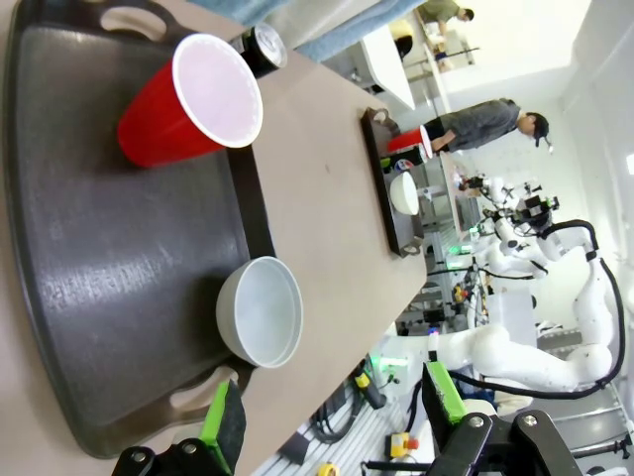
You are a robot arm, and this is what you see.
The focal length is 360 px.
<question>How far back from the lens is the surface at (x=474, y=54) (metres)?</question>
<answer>About 3.32m.</answer>
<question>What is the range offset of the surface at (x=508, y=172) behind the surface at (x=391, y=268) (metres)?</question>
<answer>About 2.84m.</answer>
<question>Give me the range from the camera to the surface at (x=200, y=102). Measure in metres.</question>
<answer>About 0.29m.</answer>
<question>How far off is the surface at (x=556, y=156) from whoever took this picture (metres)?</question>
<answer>About 3.49m.</answer>
